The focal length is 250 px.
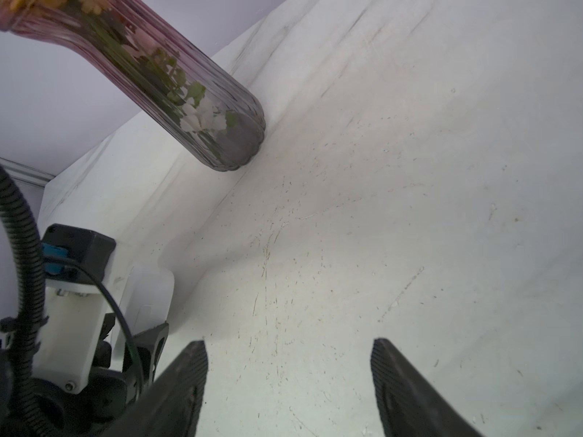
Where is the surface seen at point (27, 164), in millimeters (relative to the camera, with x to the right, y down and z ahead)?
(-658, -125, 589)

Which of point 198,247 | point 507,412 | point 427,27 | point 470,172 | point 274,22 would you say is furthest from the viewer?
point 274,22

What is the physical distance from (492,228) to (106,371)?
11.41 inches

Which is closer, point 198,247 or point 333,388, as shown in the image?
point 333,388

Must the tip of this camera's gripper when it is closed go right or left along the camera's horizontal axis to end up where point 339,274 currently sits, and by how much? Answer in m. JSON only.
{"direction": "right", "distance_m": 0.045}

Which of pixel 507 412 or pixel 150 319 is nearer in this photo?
pixel 507 412

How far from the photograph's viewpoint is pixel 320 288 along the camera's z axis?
9.08 inches

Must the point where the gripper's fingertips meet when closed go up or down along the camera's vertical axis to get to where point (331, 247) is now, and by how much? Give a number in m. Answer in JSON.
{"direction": "up", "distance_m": 0.023}

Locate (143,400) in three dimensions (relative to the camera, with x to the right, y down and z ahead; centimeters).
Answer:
(-4.0, 4.5, 6.5)

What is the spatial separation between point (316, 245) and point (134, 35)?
22.2cm

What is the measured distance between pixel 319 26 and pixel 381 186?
0.227 metres

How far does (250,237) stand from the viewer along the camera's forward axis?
281 millimetres

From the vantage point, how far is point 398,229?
0.213 metres

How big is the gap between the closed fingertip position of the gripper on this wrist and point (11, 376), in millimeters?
113

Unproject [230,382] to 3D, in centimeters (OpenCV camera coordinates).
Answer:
(-6.2, 15.4, 24.9)

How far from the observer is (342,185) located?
0.246 meters

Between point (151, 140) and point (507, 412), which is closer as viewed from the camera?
point (507, 412)

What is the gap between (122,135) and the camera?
48.8 centimetres

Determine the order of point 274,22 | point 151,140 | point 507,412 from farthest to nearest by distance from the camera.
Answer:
point 151,140 > point 274,22 > point 507,412

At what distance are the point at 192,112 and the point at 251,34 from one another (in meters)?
0.221

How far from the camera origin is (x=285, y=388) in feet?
0.733

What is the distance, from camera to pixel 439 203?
0.204m

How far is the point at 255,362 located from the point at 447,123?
0.888ft

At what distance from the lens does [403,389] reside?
72 millimetres

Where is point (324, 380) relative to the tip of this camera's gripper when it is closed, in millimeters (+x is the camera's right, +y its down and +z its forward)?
(29, 79, 114)

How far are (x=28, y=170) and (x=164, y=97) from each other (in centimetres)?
66.3

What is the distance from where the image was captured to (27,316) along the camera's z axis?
0.112 m
